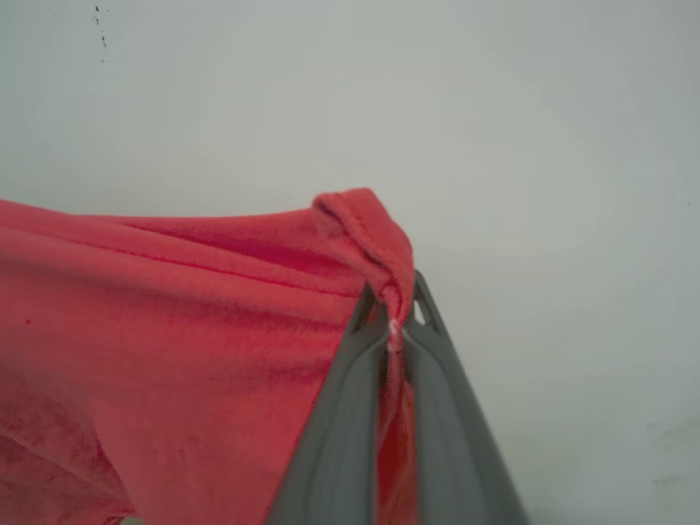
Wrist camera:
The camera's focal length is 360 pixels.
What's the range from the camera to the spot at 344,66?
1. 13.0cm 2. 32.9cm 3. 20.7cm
2

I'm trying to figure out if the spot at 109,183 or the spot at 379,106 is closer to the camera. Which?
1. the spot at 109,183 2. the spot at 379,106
2

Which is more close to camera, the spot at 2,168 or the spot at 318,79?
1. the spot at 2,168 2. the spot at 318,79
2

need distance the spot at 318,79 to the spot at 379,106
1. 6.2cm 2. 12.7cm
1

